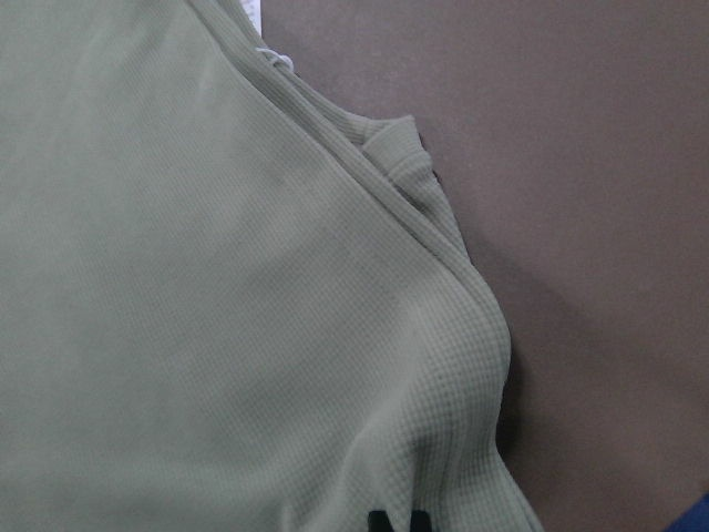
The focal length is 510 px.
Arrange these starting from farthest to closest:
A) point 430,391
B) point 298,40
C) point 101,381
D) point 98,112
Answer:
point 98,112 → point 298,40 → point 101,381 → point 430,391

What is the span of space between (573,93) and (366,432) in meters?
0.149

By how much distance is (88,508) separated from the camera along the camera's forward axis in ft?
0.692

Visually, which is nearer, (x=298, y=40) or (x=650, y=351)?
(x=650, y=351)

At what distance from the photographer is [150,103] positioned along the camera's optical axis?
0.861 feet

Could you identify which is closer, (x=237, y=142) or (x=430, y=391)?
(x=430, y=391)

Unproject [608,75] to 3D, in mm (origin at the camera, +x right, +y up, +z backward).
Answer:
(97, 72, -196)

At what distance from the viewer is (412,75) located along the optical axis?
8.78 inches

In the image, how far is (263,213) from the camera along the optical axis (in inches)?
8.72

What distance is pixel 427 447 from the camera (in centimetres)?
15.3

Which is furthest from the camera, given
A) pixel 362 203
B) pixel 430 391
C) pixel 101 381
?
pixel 101 381

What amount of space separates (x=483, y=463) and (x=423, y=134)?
12.9 centimetres

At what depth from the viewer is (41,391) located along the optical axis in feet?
0.772

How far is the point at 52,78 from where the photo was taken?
29.3 cm

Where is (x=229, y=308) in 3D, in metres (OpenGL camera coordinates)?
(-0.053, -0.019, -0.215)

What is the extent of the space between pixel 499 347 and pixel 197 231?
0.142 m

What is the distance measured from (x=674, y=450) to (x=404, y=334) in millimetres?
90

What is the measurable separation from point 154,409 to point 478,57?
0.201 meters

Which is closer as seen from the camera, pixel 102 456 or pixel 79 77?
pixel 102 456

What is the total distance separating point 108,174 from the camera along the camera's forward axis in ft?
0.849

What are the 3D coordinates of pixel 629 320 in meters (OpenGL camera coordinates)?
(0.091, -0.019, -0.170)

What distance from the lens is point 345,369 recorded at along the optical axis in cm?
19.2

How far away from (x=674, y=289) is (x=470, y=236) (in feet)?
0.228
